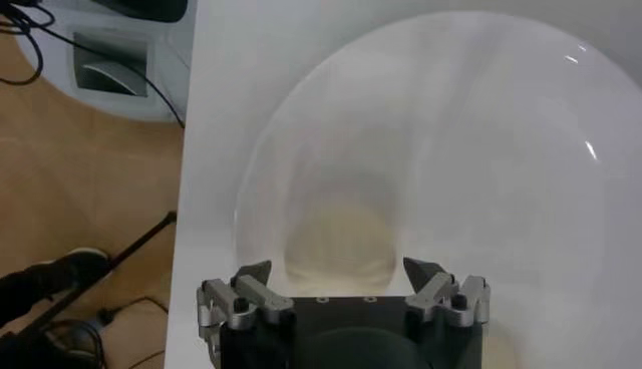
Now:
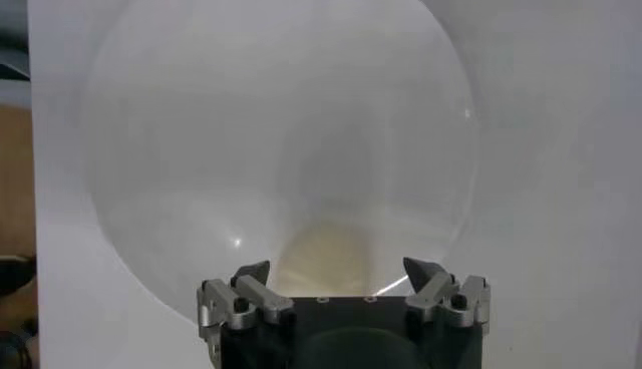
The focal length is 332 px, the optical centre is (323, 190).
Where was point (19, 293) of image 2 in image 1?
[97, 284]
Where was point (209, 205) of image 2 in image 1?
[349, 288]
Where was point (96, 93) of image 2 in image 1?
[255, 167]
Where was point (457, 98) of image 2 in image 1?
out of view
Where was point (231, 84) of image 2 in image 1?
[391, 161]
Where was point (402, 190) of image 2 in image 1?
[571, 293]
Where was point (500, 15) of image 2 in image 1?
out of view
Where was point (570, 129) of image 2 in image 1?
out of view
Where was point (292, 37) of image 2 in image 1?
[468, 114]
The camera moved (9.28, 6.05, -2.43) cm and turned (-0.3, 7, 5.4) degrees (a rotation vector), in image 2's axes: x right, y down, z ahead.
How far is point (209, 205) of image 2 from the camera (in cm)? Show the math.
In image 1: (349, 288)
Lens distortion: small
Corrected for the turn = (349, 288) rotated by (0.3, -7, -5.4) degrees = (317, 285)
Parallax in x = 317 - 209 = 108 px
Pixels from centre = 317 - 323 = -6 px
Depth = (focal length * move right - pixels from centre * move ahead) / parallax = (332 * 9.28 - (-6) * (-2.43)) / 108 = (3080.96 - 14.58) / 108 = 3066.38 / 108 = 28.4 cm
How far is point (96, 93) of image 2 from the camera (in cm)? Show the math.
In image 1: (255, 167)
Lens distortion: small
Corrected for the turn = (255, 167) rotated by (0.3, -7, -5.4) degrees = (209, 173)
Parallax in x = 209 - 96 = 113 px
Pixels from centre = 209 - 323 = -114 px
Depth = (focal length * move right - pixels from centre * move ahead) / parallax = (332 * 9.28 - (-114) * (-2.43)) / 113 = (3080.96 - 277.02) / 113 = 2803.94 / 113 = 24.8 cm
